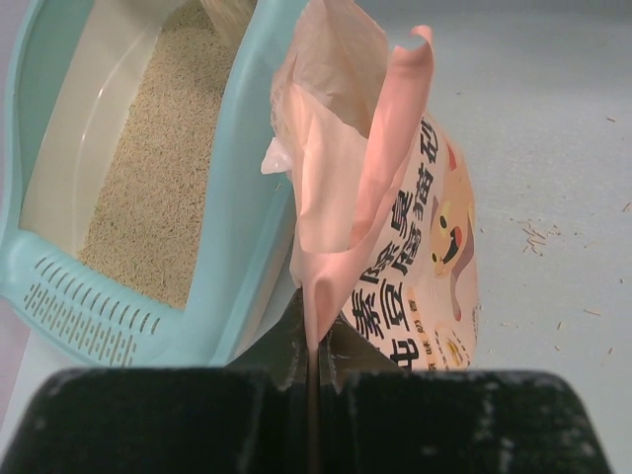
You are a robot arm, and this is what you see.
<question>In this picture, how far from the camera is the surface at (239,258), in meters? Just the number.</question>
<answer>0.315</answer>
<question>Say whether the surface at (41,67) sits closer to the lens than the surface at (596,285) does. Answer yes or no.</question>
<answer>no</answer>
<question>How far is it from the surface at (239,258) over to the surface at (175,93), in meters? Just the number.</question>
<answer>0.293</answer>
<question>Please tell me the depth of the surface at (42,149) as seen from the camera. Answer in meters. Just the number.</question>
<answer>0.435</answer>
